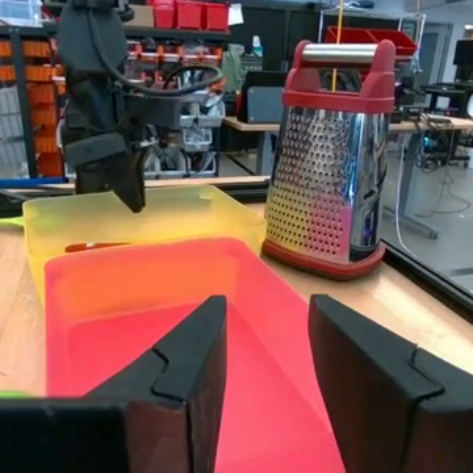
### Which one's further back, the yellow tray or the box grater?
The yellow tray

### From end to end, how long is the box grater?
25.8 cm

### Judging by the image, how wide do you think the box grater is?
12.6 cm

